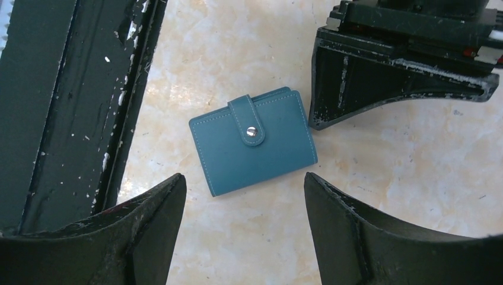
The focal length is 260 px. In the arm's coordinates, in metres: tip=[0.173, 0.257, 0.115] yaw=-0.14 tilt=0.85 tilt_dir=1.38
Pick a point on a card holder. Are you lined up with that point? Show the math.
Card holder: at (252, 136)
Spot straight below the gripper: (241, 165)
Gap right in the image ≈ 0.011 m
Gap up in the image ≈ 0.026 m
Image right, in the arm's axes = (cos(yaw), sin(yaw)) = (cos(-0.14), sin(-0.14)) = (0.990, -0.140)
Image up, in the arm's axes = (-sin(yaw), cos(yaw)) = (0.140, 0.990)
Move = gap right × image right + gap up × image up = 0.011 × (0.990, -0.140) + 0.026 × (0.140, 0.990) = (0.015, 0.024) m
Goal = tip + move = (0.173, 0.257) + (0.015, 0.024) = (0.188, 0.281) m
Length of the move = √(0.015² + 0.024²) = 0.028 m
Lined up (within 0.02 m)? 0.028 ≥ 0.02, so no
